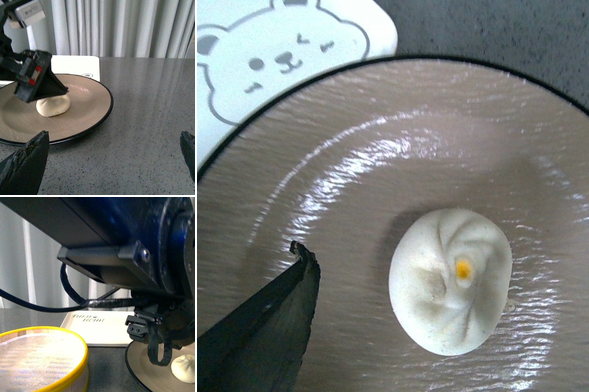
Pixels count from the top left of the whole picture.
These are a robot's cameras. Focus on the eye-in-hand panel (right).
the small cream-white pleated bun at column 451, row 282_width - 0.047 m.
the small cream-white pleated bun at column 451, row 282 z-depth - 0.125 m.
